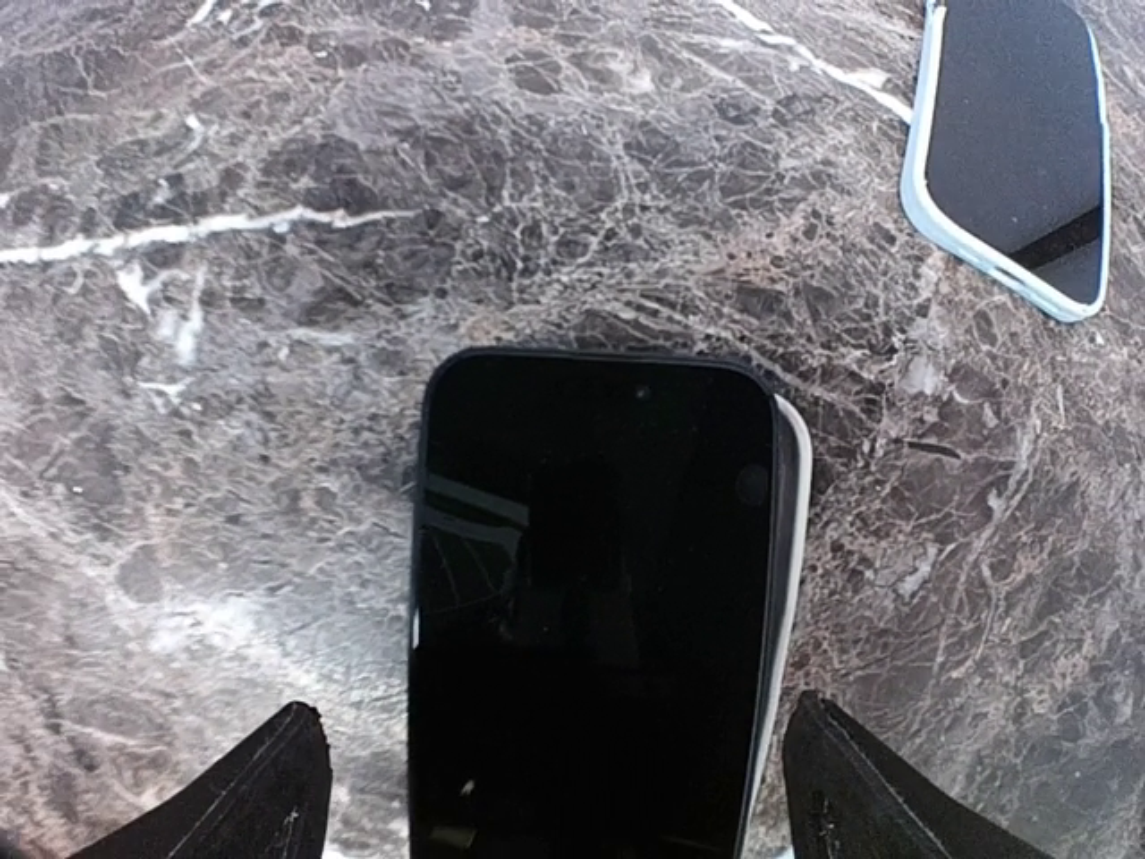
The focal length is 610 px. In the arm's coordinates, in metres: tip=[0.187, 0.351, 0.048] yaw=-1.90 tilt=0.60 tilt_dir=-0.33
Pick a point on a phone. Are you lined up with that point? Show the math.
Phone: at (610, 510)
Going straight down, the gripper lands at: (558, 711)
Offset right in the picture ≈ 0.010 m
Offset up in the picture ≈ 0.039 m
Picture right, in the arm's axes = (cos(yaw), sin(yaw)) = (cos(-1.90), sin(-1.90)) = (-0.323, -0.946)
Picture up, in the arm's axes = (-sin(yaw), cos(yaw)) = (0.946, -0.323)
Move = offset right × picture right + offset up × picture up = 0.010 × (-0.323, -0.946) + 0.039 × (0.946, -0.323) = (0.034, -0.022) m
Goal = tip + move = (0.187, 0.351) + (0.034, -0.022) = (0.221, 0.329) m
Distance to move = √(0.034² + (-0.022)²) = 0.040 m
Lined up (within 0.02 m)? 0.040 ≥ 0.02, so no
